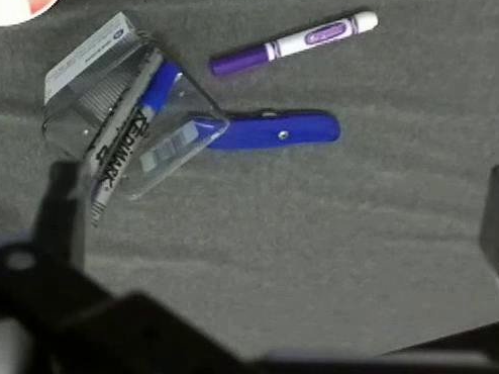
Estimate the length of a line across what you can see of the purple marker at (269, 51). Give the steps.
True size ≈ 14.3 cm
Edge pixels: (210, 70), (377, 18)
Size in the image = √((377 − 210)² + (70 − 18)²) = 175 px
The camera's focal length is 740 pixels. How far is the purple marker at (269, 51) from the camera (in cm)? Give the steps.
Depth = focal length × true size ÷ size in the image = 740 × 14.3 ÷ 175 = 60.5 cm
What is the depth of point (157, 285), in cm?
71.5
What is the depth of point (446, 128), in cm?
69.4
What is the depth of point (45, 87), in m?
0.570
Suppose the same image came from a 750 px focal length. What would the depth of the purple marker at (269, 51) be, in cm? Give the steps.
Depth = focal length × true size ÷ size in the image = 750 × 14.3 ÷ 175 = 61.3 cm
